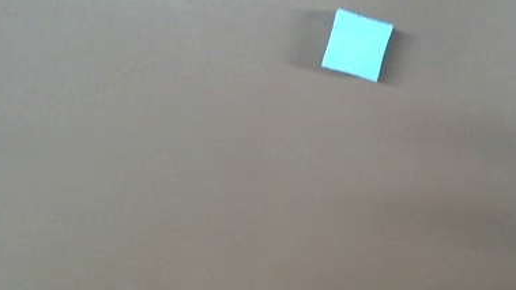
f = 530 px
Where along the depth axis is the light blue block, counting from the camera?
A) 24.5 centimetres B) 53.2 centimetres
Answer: B
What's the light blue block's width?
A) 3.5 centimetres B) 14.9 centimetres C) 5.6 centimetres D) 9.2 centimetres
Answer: C
